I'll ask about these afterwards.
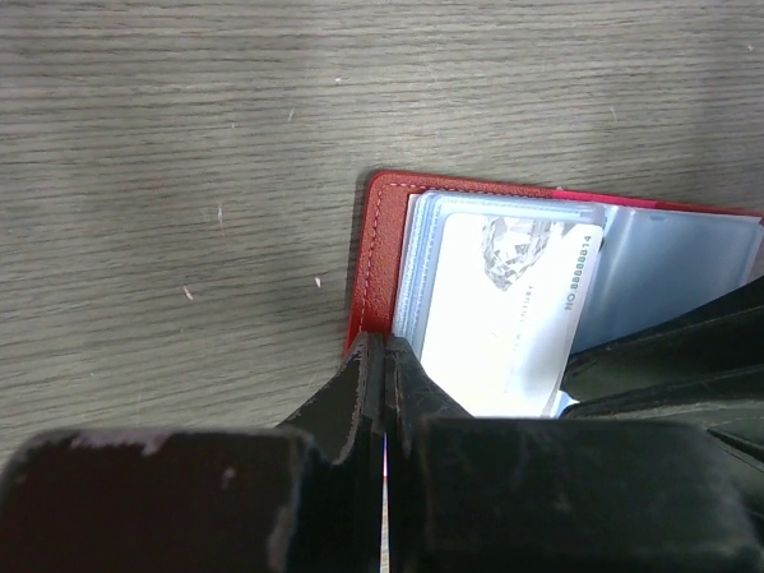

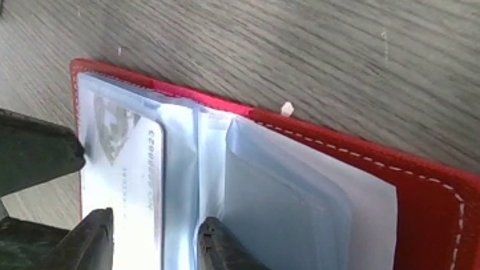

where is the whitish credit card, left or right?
Left
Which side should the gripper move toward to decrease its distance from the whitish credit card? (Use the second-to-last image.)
Right
